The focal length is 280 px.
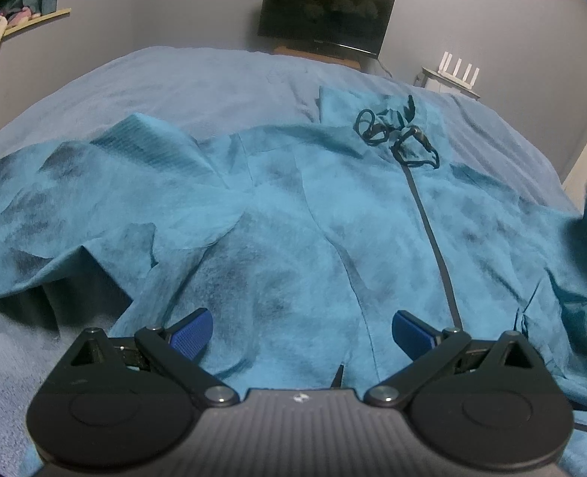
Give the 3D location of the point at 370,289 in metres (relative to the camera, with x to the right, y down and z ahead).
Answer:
(0.078, 0.051, 0.274)

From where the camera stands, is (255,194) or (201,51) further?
(201,51)

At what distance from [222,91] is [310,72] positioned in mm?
328

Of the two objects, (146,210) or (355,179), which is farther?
(355,179)

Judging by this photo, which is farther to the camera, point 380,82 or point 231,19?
point 231,19

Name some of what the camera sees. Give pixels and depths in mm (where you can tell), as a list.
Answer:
- blue bed [181, 82]: 552 mm
- shelf [46, 18]
- ribbed cuff [143, 133]: 300 mm
- dark TV [324, 22]: 1322 mm
- large teal zip-up jacket [294, 219]: 304 mm
- white router [456, 78]: 1463 mm

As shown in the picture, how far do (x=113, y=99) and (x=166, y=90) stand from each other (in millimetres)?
124

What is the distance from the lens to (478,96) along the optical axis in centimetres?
144.1

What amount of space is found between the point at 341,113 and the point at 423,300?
1.286 feet

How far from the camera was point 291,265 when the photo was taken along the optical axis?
251 mm

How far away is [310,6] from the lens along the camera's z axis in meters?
1.252

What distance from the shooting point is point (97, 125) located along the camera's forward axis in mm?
383

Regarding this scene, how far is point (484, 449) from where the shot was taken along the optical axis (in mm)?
32

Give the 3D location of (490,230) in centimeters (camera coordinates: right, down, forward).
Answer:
(33.6, -1.7, 39.0)

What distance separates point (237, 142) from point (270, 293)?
0.265 metres

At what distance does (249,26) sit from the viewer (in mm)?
1465

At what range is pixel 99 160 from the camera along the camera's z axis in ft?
0.911

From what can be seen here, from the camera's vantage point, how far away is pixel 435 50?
1388mm
